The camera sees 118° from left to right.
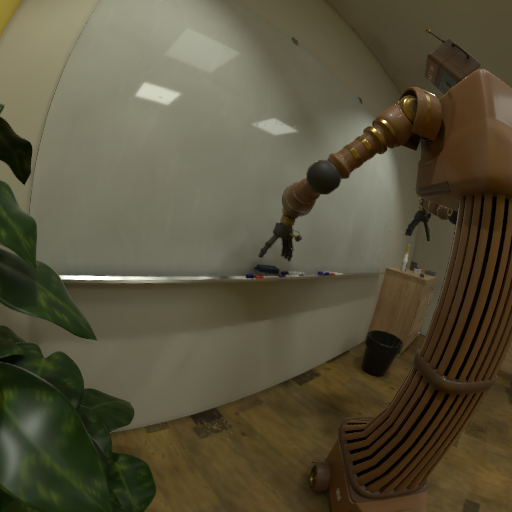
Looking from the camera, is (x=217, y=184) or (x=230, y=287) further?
(x=230, y=287)

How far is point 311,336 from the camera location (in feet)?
5.214

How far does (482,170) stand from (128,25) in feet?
3.553

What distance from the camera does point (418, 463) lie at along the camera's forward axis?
446mm

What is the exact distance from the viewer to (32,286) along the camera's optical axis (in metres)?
0.201

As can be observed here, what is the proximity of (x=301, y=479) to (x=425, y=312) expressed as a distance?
242.8 cm

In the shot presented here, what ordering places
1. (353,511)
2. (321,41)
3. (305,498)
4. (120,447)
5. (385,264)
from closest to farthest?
(353,511)
(305,498)
(120,447)
(321,41)
(385,264)

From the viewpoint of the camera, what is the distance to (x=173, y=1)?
1.755ft

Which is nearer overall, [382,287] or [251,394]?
[251,394]

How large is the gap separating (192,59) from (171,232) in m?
0.640

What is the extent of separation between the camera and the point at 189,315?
950mm

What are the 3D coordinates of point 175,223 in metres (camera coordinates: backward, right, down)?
(-0.820, -0.276, -0.111)

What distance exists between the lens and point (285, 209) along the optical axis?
911 millimetres

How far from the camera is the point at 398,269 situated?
7.472ft

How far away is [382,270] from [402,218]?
24.86 inches

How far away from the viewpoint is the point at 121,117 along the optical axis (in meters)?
0.605

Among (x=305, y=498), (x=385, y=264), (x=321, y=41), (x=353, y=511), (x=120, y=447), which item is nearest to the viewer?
(x=353, y=511)

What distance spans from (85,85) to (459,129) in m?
1.045

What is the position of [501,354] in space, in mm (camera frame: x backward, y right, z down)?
(-378, 629, 252)

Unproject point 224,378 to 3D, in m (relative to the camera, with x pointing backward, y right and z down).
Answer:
(-1.161, -0.161, 0.626)

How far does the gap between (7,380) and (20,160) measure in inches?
12.72

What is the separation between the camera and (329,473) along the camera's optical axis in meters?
0.683

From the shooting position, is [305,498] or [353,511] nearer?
[353,511]
